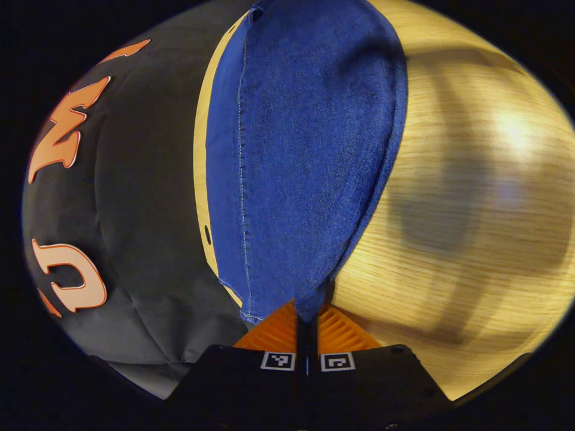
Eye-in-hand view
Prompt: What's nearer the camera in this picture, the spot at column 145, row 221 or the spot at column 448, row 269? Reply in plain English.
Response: Comparing the spot at column 145, row 221 with the spot at column 448, row 269, the nearer to the camera is the spot at column 448, row 269.

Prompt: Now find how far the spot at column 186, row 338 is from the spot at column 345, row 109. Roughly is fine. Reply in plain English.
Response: In the real scene, the spot at column 345, row 109 and the spot at column 186, row 338 are separated by 74 cm, point to point.

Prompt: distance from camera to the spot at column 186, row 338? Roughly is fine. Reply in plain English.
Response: The estimated depth of the spot at column 186, row 338 from the camera is 44 cm.

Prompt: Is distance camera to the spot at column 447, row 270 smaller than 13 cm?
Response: Yes.

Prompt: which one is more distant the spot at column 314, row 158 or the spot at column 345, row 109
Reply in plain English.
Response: Of the spot at column 314, row 158 and the spot at column 345, row 109, the more distant from the viewpoint is the spot at column 314, row 158.

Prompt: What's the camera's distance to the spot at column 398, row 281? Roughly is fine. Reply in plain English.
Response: Measured from the camera, the spot at column 398, row 281 is 8 cm away.

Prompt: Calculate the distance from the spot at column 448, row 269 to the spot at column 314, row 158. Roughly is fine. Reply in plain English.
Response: The Euclidean distance from the spot at column 448, row 269 to the spot at column 314, row 158 measures 10 cm.

